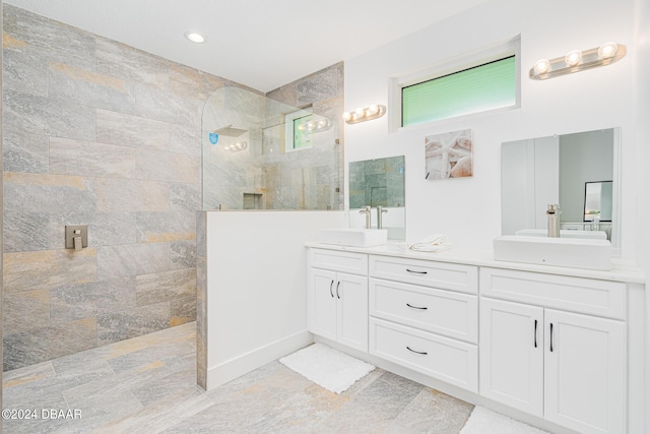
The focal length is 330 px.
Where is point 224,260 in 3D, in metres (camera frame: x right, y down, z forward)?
(-0.68, 0.30, 2.24)

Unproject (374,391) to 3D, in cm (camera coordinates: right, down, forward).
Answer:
(31, 110, 209)

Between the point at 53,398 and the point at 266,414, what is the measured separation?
1332mm

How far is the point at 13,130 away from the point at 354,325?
279 centimetres

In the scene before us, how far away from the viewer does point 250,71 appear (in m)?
3.45

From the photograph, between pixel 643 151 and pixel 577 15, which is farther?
pixel 577 15

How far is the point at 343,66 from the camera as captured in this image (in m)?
3.24

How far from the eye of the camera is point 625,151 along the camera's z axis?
74.6 inches

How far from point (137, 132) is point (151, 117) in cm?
20

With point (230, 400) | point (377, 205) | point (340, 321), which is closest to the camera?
point (230, 400)

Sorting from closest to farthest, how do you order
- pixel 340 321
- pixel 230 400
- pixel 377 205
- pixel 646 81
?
1. pixel 646 81
2. pixel 230 400
3. pixel 340 321
4. pixel 377 205

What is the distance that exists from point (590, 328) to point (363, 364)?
1.40m

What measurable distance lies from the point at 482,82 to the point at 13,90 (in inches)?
134

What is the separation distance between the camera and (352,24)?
2.63 metres

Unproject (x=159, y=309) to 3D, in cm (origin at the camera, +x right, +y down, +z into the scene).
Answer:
(-153, 86, 307)

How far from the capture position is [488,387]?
5.95ft

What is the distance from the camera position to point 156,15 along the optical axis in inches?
97.5

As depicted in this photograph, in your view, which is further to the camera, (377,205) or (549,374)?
(377,205)

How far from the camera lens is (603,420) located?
1.52 metres

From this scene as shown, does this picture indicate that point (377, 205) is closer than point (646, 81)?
No

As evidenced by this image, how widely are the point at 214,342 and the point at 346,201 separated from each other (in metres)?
1.72

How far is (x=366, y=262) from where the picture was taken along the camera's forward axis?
2.36 meters

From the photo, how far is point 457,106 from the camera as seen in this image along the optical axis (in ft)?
8.60
